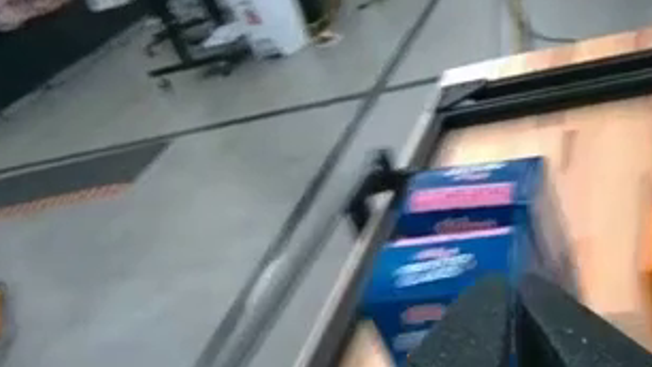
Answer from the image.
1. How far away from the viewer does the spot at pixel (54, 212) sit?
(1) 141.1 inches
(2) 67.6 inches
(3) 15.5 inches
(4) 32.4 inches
1
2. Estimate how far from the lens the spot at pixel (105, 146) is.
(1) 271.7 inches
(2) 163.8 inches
2
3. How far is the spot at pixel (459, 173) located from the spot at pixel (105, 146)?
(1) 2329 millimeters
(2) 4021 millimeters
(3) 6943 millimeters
2
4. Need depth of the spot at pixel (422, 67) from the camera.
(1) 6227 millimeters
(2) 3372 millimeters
2
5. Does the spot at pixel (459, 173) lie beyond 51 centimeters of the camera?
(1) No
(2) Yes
1
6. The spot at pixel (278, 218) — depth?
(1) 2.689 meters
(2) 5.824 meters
1
